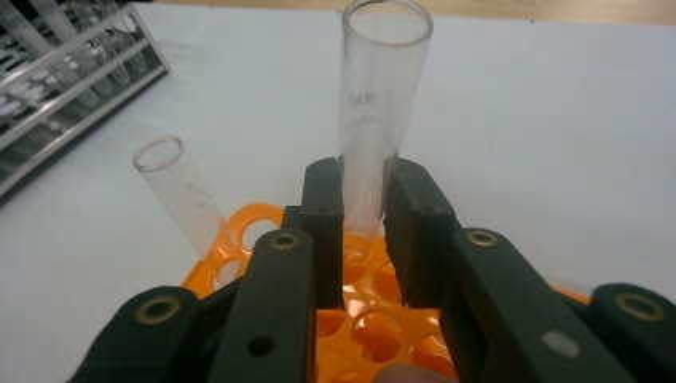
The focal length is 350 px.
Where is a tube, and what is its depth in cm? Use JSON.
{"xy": [163, 163], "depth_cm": 9.9}
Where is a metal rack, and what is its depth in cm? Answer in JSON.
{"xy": [45, 115], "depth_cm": 29.1}
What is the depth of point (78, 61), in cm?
30.7
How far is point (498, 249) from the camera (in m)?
0.070
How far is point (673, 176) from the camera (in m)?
0.192
